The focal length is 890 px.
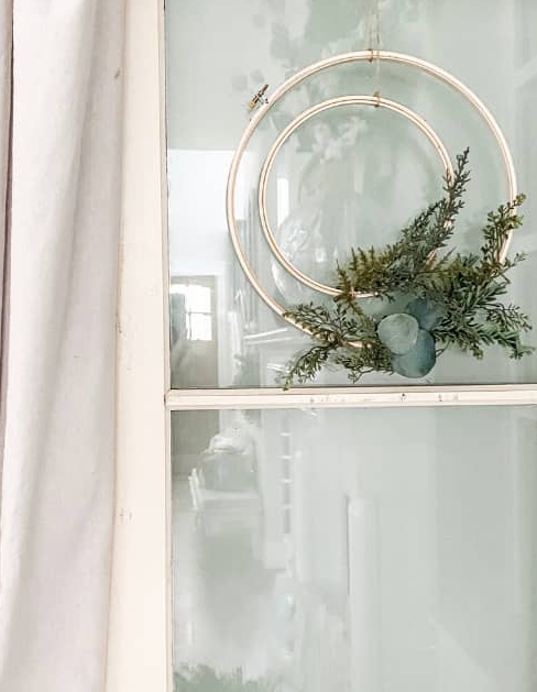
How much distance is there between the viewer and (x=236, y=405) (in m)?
0.95

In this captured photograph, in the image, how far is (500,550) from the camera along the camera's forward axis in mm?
1013

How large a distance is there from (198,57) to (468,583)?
0.66 m

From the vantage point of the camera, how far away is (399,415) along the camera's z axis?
1.00 meters

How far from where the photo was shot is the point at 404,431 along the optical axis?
1.00 meters

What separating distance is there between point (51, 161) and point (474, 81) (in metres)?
0.47

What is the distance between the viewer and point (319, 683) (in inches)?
39.1

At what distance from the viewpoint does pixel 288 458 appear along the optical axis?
0.98 meters

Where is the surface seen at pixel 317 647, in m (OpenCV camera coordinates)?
(0.06, 0.34, 0.99)

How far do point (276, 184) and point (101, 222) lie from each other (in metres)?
0.20

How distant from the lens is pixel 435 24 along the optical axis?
3.23 ft

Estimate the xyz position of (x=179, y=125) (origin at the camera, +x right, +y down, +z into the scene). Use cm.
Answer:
(-9, -23, 96)

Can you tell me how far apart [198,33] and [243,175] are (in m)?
0.15

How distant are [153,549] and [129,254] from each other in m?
0.31

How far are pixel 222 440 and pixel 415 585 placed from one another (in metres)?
0.28

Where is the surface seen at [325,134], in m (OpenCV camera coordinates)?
(0.06, -0.23, 0.98)

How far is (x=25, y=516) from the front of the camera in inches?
33.7

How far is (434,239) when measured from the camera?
37.2 inches
